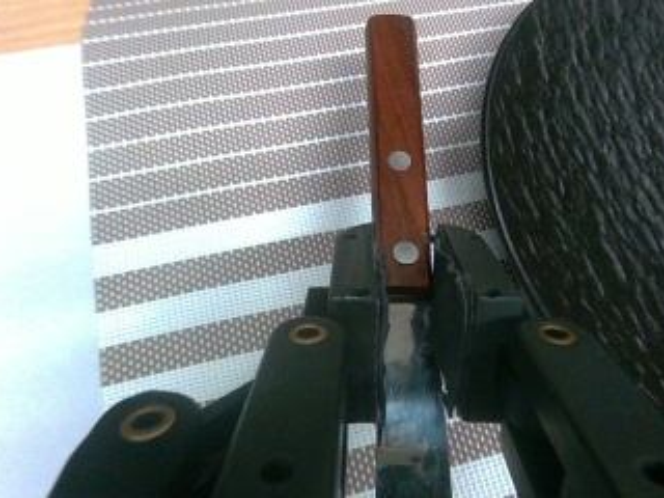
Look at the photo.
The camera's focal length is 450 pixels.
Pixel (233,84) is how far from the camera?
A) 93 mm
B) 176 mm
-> B
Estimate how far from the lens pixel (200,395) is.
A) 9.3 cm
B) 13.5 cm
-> B
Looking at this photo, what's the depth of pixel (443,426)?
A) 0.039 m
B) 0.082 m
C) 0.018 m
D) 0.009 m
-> B
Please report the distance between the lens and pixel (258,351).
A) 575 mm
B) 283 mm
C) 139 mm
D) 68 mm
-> C
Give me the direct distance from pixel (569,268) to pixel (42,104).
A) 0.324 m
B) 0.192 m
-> B
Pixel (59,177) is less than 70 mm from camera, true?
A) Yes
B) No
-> B
